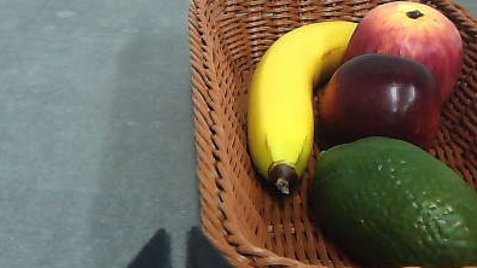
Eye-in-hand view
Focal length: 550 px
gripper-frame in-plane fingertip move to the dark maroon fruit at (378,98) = right 0.104 meters, then down 0.023 meters
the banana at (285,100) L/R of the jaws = right
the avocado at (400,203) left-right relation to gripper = right
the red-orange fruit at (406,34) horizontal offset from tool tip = right 0.135 meters
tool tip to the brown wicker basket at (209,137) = 0.137 meters
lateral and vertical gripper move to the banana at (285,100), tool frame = right 0.059 meters, then down 0.031 meters
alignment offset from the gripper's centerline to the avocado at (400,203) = right 0.091 meters, then down 0.044 meters
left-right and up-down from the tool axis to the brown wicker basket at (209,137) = right 0.013 meters, then down 0.030 meters
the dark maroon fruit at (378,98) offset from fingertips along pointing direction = 0.169 meters
